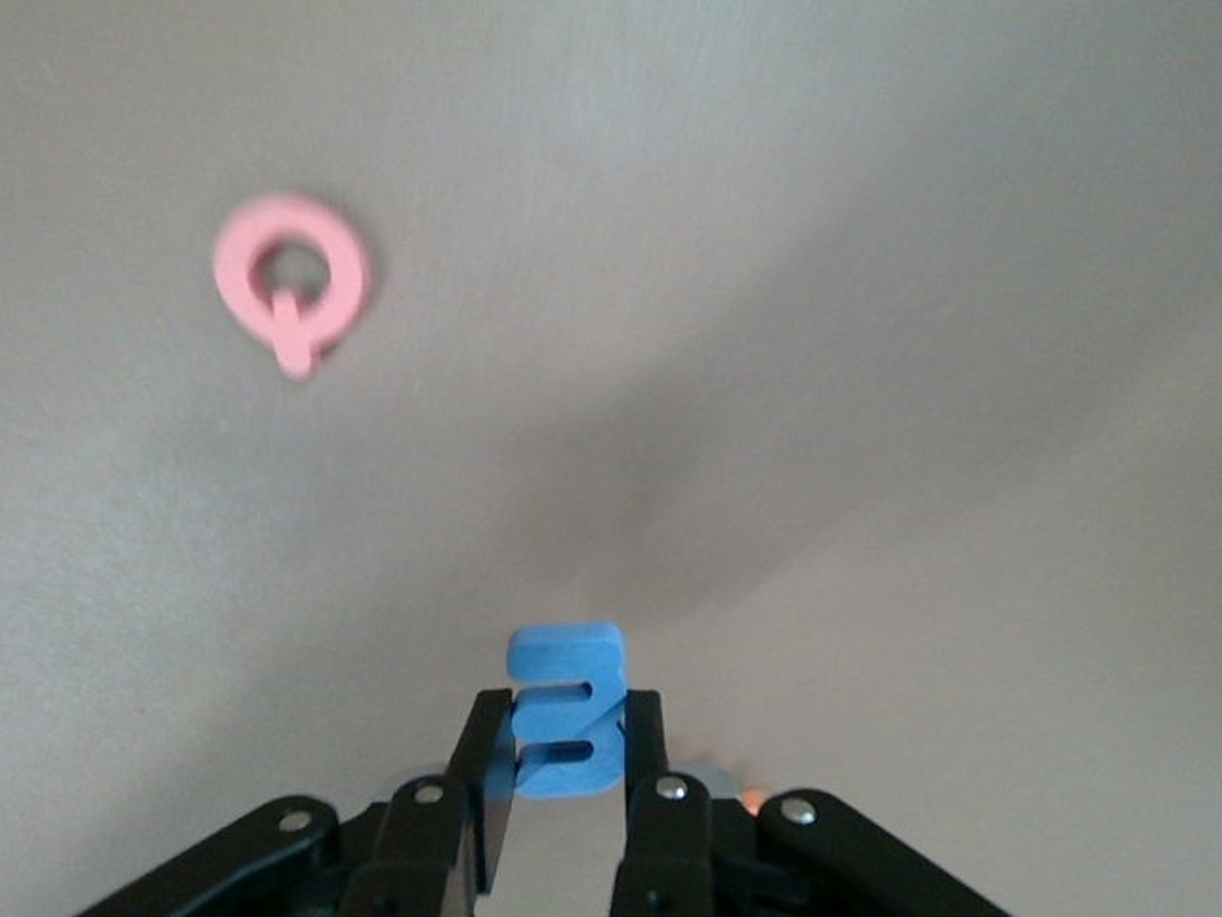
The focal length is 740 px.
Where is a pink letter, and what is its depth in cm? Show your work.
Position in the image: (291, 293)
Opposite edges: (241, 323), (345, 219)
Apparent size = √((345 - 241)² + (323 - 219)²) = 147 px
Physical size ≈ 3.4 cm
Distance = focal length × physical size / apparent size = 740 × 3.4 / 147 = 17.1 cm
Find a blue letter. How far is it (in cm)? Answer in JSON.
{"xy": [566, 711], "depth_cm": 14.9}
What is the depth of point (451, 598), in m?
0.20
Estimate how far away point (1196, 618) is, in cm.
22.5
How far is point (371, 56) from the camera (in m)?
0.17
